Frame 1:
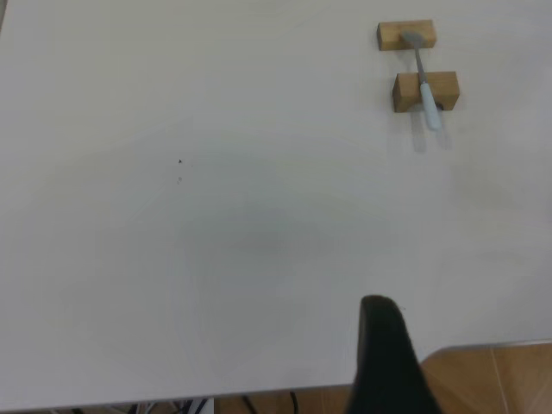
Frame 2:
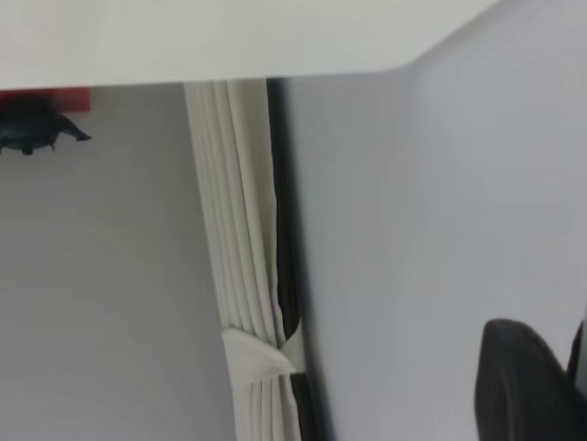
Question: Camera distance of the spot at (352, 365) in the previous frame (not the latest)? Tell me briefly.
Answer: Looks like 0.451m.

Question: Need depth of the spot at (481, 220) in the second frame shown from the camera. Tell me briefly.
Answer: Approximately 0.588m.

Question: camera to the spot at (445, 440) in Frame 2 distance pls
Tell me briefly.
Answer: I'd say 0.715m.

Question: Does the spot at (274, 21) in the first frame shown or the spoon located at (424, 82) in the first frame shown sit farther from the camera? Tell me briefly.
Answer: The spot at (274, 21) in the first frame shown is deeper.

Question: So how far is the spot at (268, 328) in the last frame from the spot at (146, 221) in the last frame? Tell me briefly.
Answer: It's about 0.383m.

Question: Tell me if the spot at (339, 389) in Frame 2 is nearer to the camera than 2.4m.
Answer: yes

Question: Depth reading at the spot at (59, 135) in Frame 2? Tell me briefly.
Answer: It's about 1.349m away.

